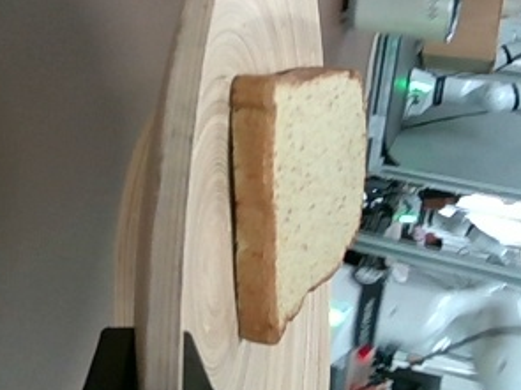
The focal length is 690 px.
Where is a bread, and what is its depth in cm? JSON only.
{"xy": [297, 119], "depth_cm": 29.7}
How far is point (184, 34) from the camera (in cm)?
16.7
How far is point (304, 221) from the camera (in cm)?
30.7
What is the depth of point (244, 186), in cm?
27.5
